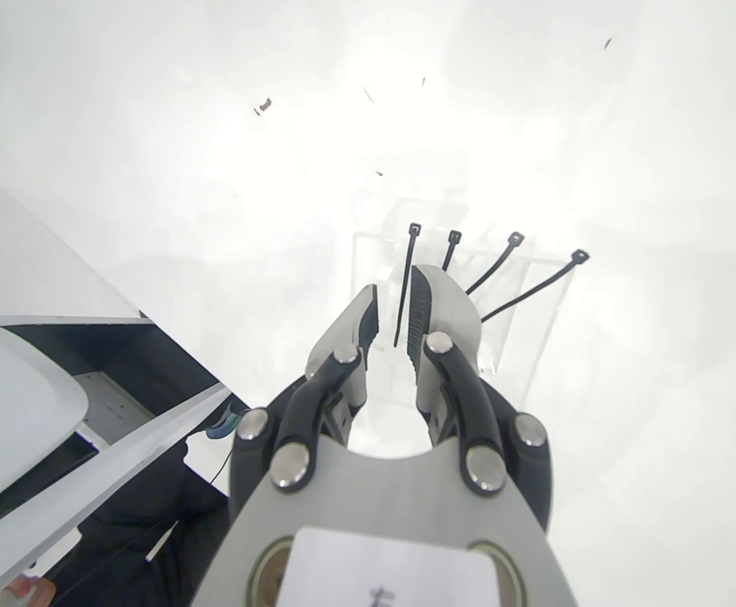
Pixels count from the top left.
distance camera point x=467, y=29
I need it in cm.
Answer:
Looks like 11.7 centimeters.
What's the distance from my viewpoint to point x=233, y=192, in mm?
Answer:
Approximately 168 millimeters.
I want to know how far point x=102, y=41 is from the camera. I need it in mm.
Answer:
I'd estimate 153 millimeters.
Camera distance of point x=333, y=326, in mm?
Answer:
It's 103 millimeters away.
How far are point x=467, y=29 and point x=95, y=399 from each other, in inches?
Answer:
They're about 27.4 inches apart.
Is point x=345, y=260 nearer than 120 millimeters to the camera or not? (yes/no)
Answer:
No.
